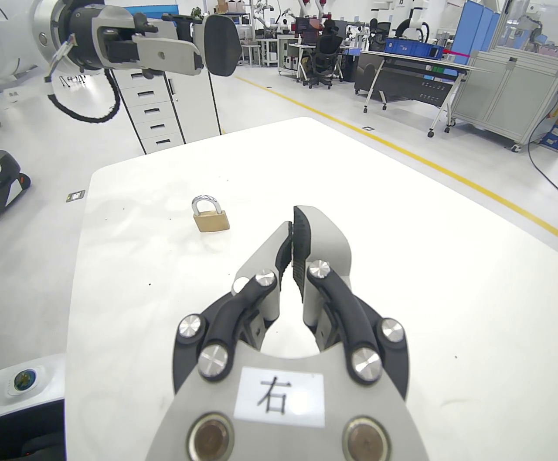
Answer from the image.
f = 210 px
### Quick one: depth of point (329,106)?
~321.0 centimetres

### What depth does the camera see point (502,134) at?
~209.5 centimetres

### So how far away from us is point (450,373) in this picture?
~17.3 centimetres

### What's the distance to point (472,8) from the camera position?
~383.7 centimetres

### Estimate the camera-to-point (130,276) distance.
~26.6 centimetres

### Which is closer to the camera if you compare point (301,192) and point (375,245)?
Point (375,245)

